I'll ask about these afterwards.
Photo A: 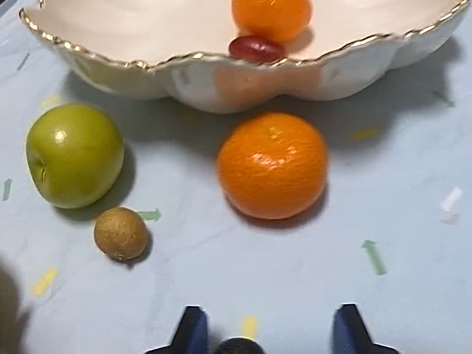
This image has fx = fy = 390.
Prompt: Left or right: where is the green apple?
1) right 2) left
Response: 2

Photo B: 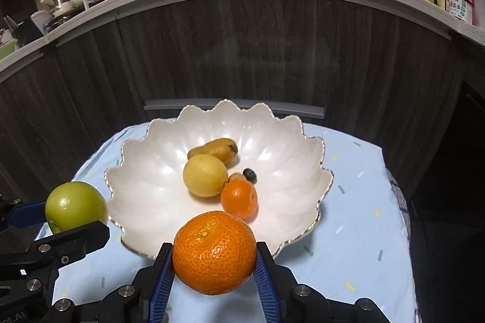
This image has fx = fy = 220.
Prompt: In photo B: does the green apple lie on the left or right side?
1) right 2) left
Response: 2

